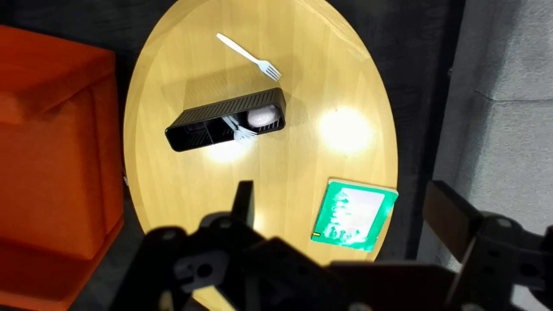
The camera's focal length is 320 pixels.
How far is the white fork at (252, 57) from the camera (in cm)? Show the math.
True size ≈ 15.2 cm
Opposite edges: (223, 35), (279, 77)
Size in the image = √((279 − 223)² + (77 − 35)²) = 70 px
Depth = focal length × true size / size in the image = 320 × 15.2 / 70 = 69.5 cm
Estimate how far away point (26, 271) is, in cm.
113.8
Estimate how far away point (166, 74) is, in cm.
72.8
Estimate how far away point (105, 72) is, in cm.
106.9
